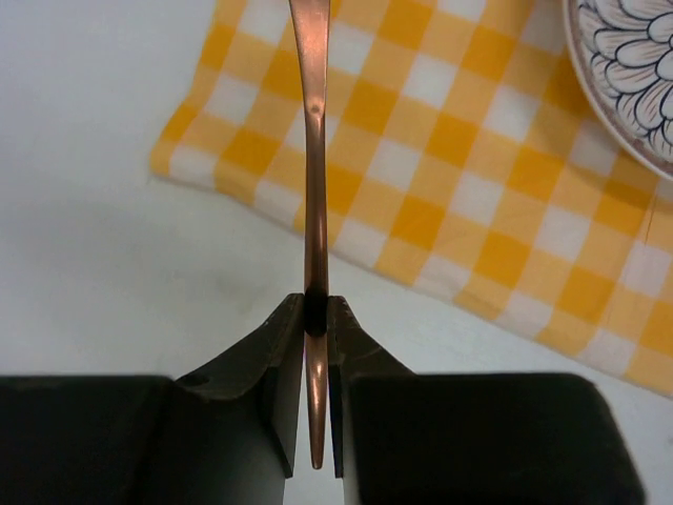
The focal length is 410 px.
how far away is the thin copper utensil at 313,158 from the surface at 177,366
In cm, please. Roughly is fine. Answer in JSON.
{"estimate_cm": 17}
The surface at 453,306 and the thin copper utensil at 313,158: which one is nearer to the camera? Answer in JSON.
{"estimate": "thin copper utensil at 313,158"}
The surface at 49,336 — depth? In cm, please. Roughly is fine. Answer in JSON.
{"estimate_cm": 25}
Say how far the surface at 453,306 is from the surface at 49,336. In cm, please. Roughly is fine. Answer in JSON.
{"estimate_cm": 24}
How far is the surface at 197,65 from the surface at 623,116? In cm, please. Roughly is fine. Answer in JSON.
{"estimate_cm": 23}
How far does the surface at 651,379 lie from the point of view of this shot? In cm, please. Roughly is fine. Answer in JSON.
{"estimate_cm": 23}
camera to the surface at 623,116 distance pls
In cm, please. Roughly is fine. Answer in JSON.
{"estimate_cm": 21}
